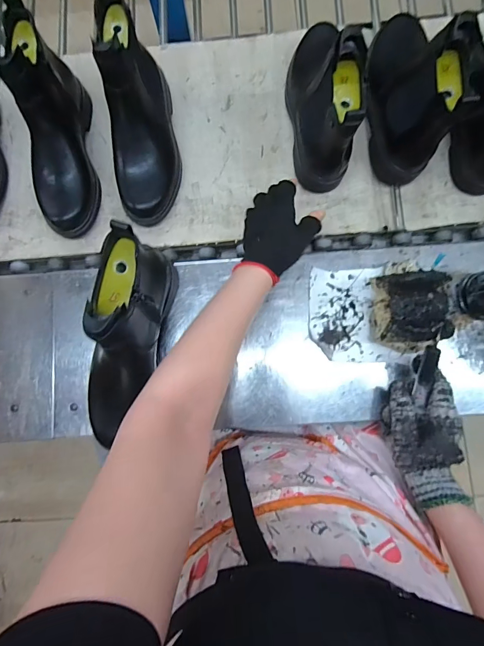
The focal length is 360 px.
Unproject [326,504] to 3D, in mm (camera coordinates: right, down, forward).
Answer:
(85, 181, 372)

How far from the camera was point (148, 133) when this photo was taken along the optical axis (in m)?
0.486

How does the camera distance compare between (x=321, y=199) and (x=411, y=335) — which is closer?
(x=411, y=335)

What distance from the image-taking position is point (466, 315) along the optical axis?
485mm

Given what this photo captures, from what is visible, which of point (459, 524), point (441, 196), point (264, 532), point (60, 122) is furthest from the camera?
point (441, 196)

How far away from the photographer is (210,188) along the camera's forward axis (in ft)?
1.766

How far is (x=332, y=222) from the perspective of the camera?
20.91 inches

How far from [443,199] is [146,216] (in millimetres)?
434

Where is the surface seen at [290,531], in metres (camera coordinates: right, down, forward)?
(0.044, 0.190, 0.340)

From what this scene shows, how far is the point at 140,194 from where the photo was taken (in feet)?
1.675

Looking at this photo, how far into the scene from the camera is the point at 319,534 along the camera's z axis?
0.337 meters

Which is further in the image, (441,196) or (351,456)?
(441,196)

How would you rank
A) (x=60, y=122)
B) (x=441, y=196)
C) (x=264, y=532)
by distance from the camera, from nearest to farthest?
(x=264, y=532) < (x=60, y=122) < (x=441, y=196)

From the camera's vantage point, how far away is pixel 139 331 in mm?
397

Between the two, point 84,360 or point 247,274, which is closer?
point 247,274

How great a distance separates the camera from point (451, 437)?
1.360 ft

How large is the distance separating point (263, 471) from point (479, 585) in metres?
0.229

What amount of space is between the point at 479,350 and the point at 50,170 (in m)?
0.633

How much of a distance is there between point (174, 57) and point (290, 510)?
661 mm

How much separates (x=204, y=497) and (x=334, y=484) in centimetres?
14.3

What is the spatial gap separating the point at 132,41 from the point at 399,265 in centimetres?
44.0

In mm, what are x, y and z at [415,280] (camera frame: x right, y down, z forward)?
(194, -49, 405)

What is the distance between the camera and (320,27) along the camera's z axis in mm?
522
